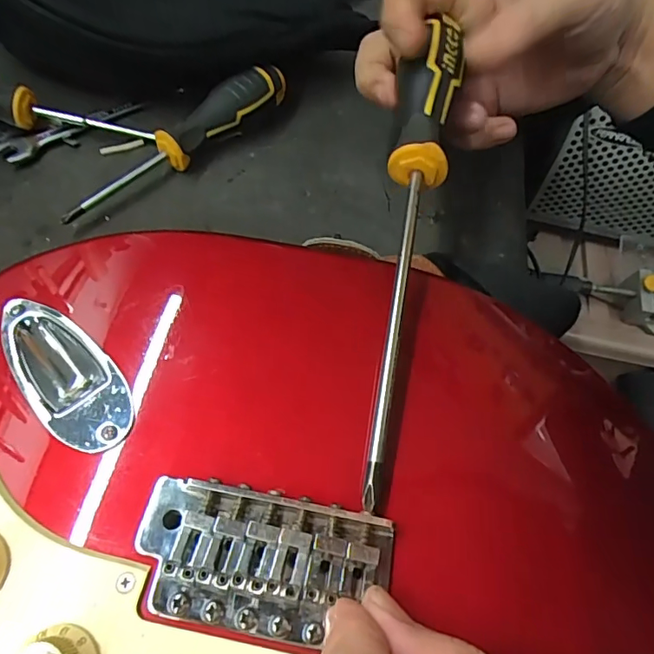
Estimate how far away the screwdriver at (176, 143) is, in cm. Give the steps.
Edges: (65, 224), (281, 71)
True span parallel to the image plane ≈ 16.2 cm
Apparent span = √((281 − 65)² + (224 − 71)²) = 265 px
Focal length ≈ 500 px
Depth = focal length × true span / apparent span = 500 × 16.2 / 265 = 30.6 cm
